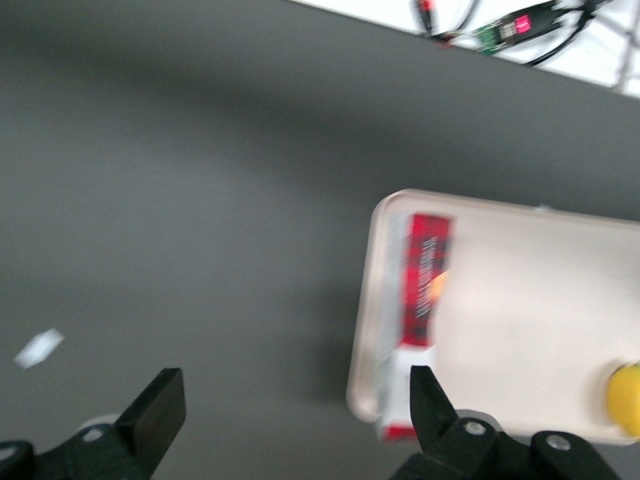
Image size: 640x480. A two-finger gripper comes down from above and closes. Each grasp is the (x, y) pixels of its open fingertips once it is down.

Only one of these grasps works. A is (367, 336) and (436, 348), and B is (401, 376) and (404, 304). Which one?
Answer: A

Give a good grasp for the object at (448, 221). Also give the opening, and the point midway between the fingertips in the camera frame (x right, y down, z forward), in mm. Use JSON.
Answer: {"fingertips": [[370, 327], [439, 325]], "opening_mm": 75, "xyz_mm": [89, 87, 417]}

